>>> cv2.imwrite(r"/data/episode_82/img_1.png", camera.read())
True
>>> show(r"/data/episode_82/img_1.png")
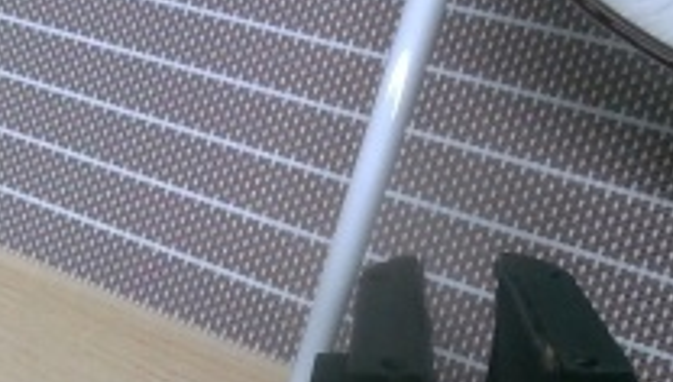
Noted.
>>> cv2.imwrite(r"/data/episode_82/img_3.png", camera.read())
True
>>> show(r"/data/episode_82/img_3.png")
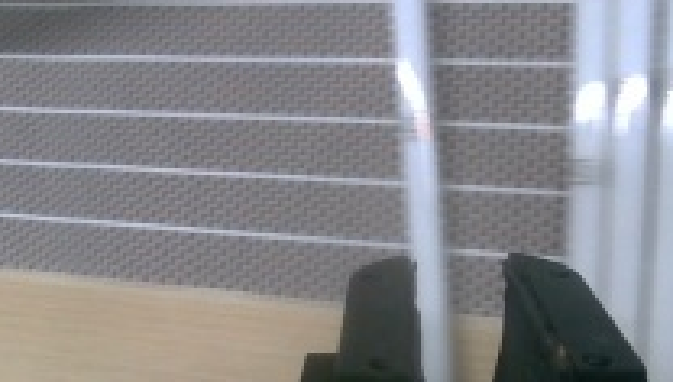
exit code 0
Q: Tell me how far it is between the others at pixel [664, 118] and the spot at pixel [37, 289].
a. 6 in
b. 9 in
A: a.
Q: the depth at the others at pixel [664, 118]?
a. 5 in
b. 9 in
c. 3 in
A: a.
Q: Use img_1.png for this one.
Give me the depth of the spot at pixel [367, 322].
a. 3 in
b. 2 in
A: a.
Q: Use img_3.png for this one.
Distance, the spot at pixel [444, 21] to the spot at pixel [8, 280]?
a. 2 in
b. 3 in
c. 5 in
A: c.
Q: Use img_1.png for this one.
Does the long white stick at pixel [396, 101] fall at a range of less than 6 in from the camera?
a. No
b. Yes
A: b.
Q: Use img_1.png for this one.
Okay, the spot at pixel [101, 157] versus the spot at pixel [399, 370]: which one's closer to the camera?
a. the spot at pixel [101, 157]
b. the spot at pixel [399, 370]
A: b.
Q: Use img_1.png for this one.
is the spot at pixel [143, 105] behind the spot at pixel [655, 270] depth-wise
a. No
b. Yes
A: b.
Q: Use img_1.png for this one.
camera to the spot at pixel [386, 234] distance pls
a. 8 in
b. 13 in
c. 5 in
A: c.
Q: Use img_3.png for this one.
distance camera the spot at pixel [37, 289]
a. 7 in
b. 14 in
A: a.
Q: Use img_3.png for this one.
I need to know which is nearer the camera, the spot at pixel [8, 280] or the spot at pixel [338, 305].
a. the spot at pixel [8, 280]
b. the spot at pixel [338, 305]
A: b.
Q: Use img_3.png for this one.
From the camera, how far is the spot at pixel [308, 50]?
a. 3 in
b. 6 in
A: b.
